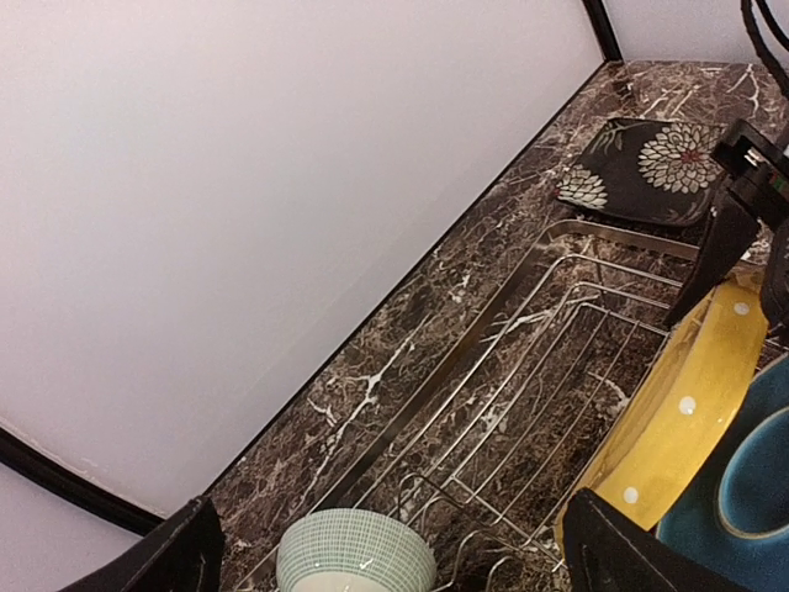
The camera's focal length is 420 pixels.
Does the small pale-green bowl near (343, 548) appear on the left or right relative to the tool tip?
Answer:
left
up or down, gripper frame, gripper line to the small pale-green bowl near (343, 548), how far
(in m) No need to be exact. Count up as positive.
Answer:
-0.14
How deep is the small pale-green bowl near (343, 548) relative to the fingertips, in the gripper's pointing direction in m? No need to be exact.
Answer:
0.08
